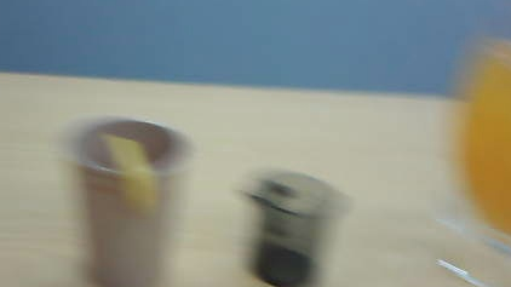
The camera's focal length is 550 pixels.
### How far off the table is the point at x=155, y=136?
Its height is 8.7 centimeters.

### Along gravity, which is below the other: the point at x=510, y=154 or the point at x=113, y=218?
The point at x=113, y=218 is lower.

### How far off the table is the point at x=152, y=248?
It's 3.6 centimeters up.

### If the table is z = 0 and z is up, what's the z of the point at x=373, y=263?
It's 0.0 centimeters up.

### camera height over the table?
The camera is at 23.6 centimeters.

